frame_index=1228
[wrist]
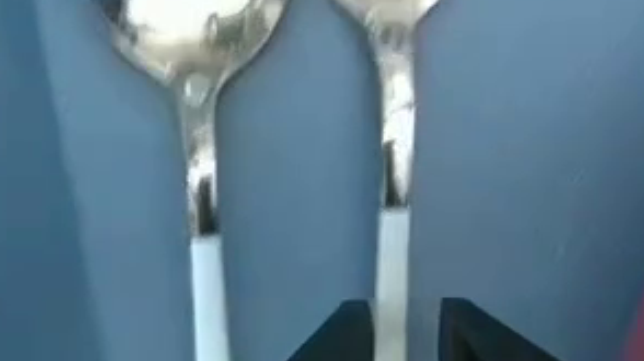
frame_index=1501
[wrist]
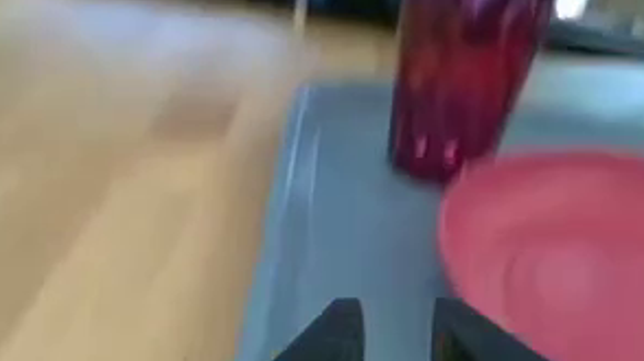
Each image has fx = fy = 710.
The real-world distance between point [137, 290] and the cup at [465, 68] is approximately two hundred thirteen millimetres.
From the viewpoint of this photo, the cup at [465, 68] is three hundred ninety-nine millimetres away.
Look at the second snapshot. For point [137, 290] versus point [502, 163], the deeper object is point [502, 163].
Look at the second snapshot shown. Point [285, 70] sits five hundred eighty-four millimetres from the camera.
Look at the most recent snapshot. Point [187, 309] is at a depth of three hundred twenty-two millimetres.
